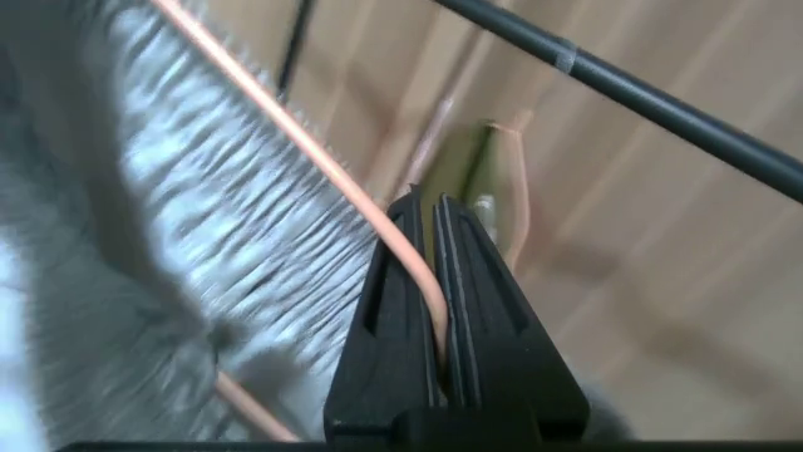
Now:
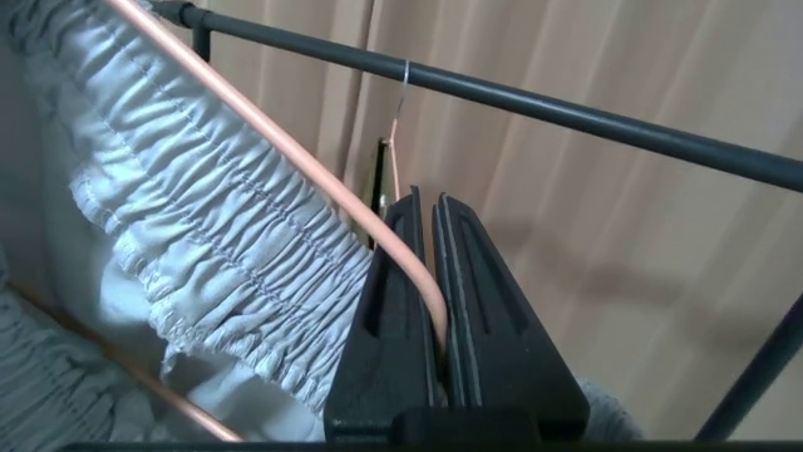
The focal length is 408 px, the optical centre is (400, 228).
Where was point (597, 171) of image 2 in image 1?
[720, 221]
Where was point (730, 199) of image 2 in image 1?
out of view
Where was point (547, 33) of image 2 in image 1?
[724, 44]
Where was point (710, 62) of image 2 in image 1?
out of view
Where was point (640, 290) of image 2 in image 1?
[717, 362]
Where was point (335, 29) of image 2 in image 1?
out of view
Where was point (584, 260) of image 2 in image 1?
[663, 310]
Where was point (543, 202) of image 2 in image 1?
[640, 236]
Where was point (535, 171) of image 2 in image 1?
[643, 199]
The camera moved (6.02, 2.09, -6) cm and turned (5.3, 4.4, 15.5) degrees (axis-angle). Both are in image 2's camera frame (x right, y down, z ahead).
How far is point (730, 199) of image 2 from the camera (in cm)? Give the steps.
In image 1: out of view, so can't triangulate
Depth ≈ 54.2 cm
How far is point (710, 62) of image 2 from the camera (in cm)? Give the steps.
In image 1: out of view, so can't triangulate
Depth ≈ 49.1 cm
